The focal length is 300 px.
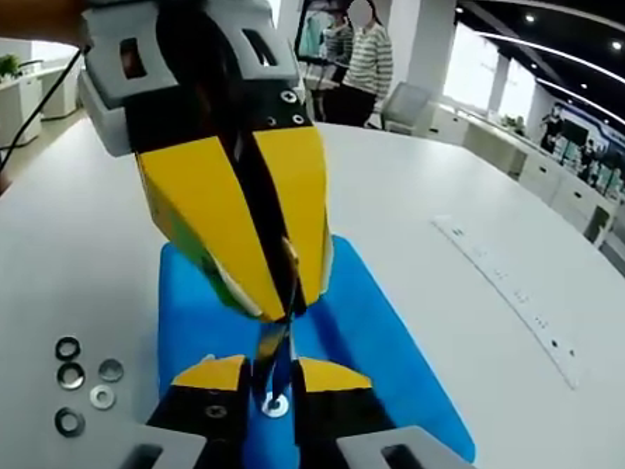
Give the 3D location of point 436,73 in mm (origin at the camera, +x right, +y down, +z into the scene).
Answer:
(1887, -2303, 3625)

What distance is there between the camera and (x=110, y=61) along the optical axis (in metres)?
0.07

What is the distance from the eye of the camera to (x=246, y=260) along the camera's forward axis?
64mm

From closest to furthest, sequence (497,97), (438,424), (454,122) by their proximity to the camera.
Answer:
1. (438,424)
2. (454,122)
3. (497,97)

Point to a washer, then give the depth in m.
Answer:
(275,406), 0.142 m

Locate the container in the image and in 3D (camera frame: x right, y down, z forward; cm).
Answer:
[385, 361], at (4.2, 7.0, 15.1)

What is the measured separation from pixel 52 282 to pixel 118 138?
18.6 cm

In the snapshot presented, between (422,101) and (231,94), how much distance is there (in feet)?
8.06

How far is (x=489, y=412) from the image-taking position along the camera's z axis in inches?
6.25

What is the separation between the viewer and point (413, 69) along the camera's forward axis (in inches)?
136.67

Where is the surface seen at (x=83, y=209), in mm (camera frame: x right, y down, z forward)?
(-238, -24, 242)

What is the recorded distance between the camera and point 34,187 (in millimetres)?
250

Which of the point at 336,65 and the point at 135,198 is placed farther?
the point at 336,65

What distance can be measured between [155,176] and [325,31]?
6.375ft

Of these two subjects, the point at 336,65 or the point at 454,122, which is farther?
the point at 454,122

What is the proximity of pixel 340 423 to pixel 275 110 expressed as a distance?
0.294 feet

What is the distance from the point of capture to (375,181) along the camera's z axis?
1.493 ft

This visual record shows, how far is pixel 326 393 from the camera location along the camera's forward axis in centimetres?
8.4

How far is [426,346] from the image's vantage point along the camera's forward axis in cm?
20.5
